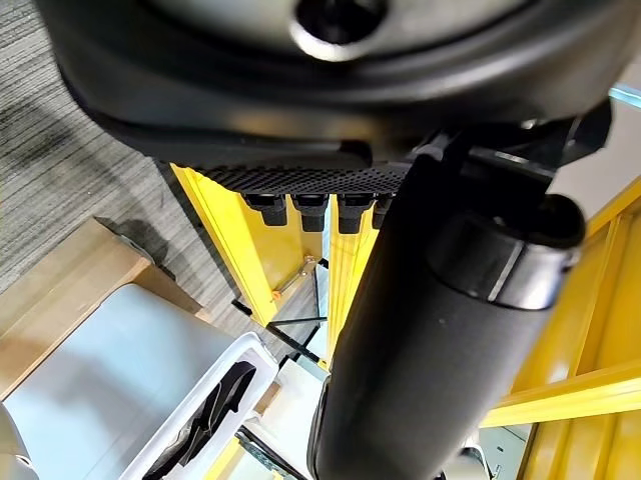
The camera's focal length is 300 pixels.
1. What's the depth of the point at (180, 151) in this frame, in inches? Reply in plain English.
Measured from the camera, the point at (180, 151) is 2.3 inches away.
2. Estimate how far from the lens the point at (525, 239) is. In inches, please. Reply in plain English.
The camera sees the point at (525, 239) at a depth of 2.0 inches.
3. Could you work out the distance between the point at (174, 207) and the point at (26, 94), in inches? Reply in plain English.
From the point at (174, 207) to the point at (26, 94) it is 16.1 inches.
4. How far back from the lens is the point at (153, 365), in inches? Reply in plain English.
In this image, the depth of the point at (153, 365) is roughly 23.7 inches.
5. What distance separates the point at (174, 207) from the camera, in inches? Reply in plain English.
From where the picture was taken, the point at (174, 207) is about 34.7 inches away.
